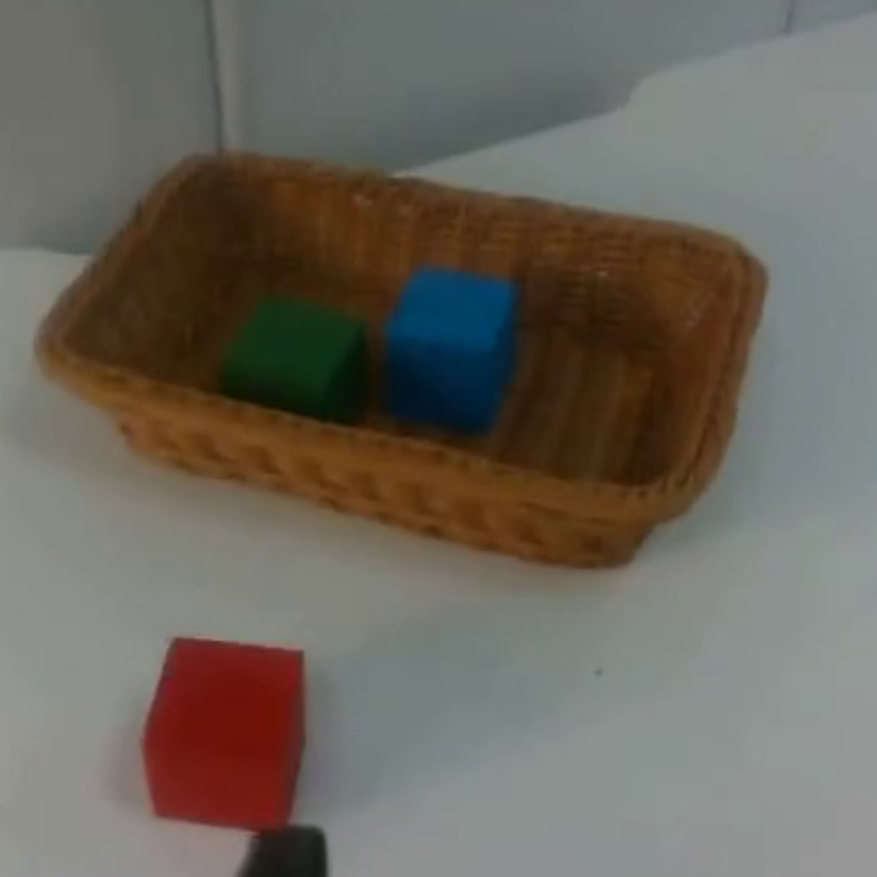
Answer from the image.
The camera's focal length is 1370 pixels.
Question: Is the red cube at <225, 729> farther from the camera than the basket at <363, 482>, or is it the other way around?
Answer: the basket

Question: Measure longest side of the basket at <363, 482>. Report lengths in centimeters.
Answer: about 29.6 cm

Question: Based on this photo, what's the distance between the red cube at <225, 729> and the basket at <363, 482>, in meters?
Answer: about 0.151 m

